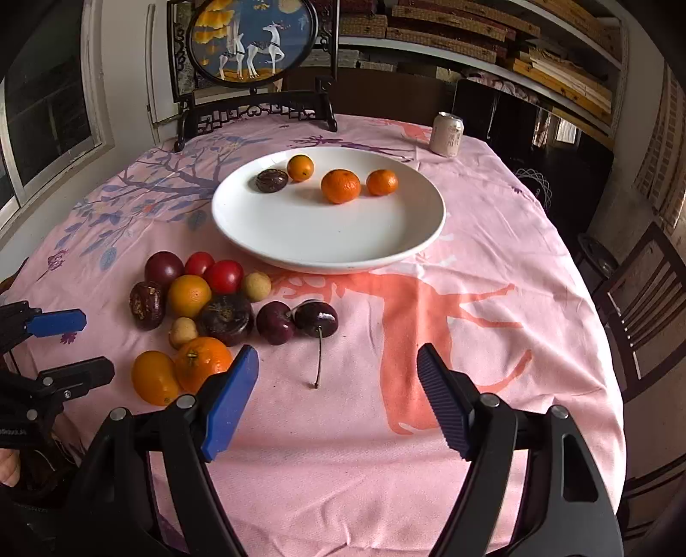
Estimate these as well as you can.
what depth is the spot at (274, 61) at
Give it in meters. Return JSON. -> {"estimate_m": 0.443}
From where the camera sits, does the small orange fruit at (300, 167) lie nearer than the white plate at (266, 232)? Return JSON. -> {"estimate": false}
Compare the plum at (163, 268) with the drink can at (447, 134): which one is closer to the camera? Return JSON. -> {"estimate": "plum"}
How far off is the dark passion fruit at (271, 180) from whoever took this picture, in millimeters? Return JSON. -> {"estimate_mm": 299}
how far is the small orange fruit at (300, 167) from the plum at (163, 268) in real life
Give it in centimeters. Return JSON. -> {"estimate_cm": 20.8}
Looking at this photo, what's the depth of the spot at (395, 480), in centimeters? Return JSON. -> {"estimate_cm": 11.5}
